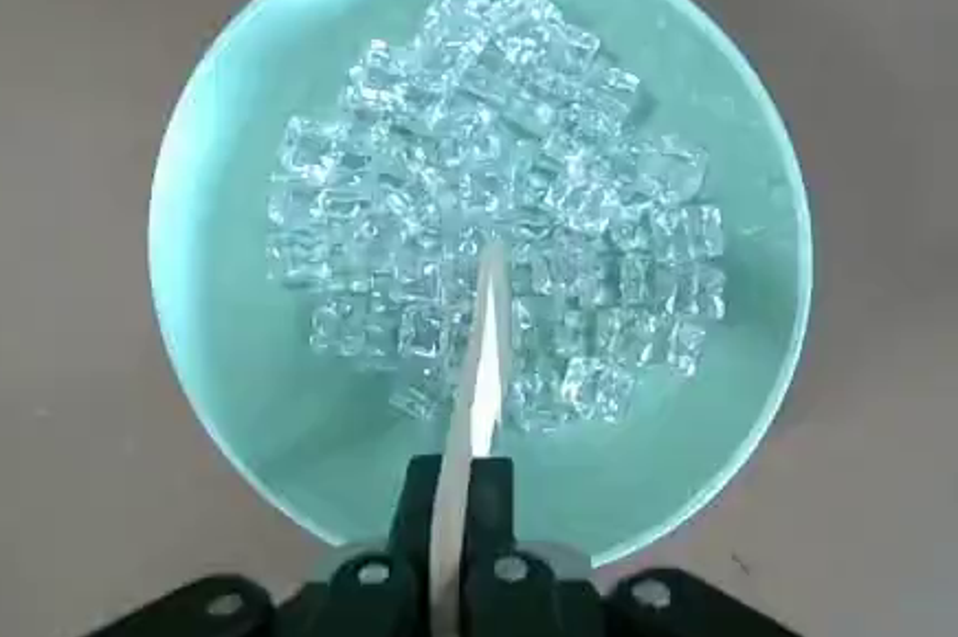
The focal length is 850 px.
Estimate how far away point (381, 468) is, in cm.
28.5
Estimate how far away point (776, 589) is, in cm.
34.7
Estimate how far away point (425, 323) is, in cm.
31.6
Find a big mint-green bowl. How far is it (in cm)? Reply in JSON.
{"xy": [249, 392], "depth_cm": 28.1}
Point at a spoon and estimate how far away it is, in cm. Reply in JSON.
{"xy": [482, 354], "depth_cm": 17.0}
